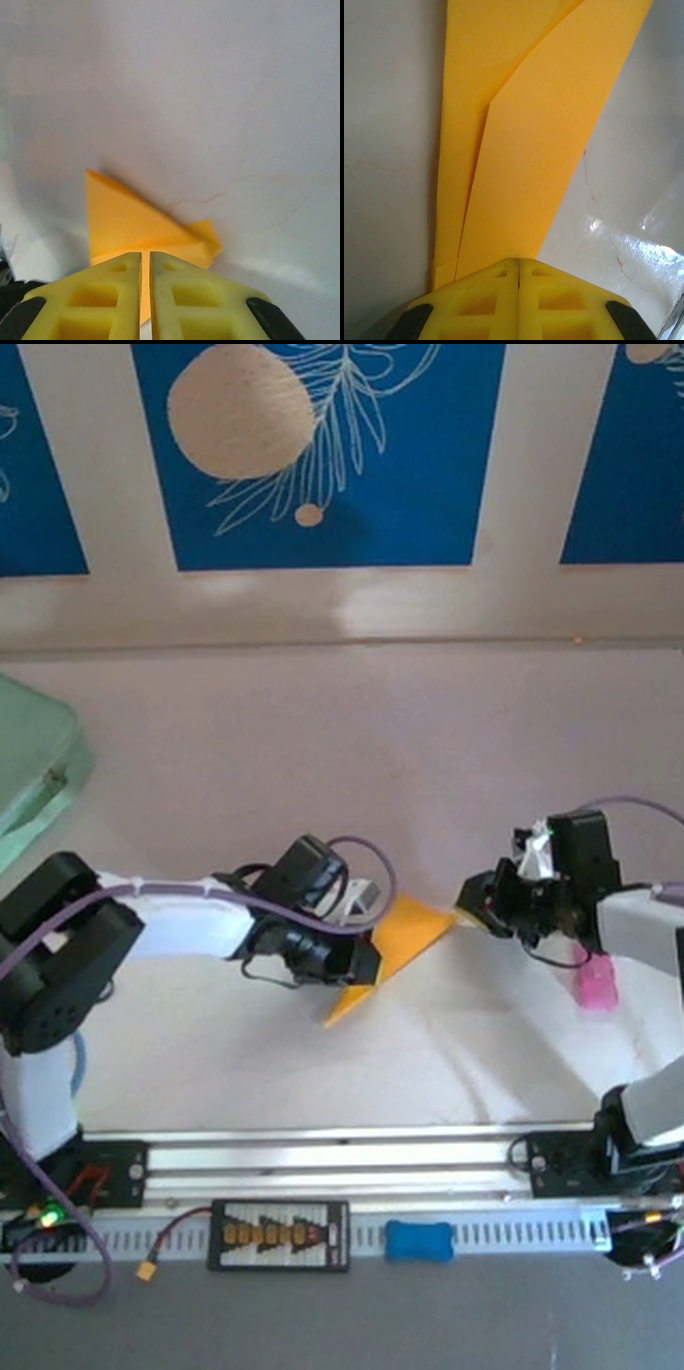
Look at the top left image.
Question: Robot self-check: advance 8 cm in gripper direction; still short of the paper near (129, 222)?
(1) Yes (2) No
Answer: 2

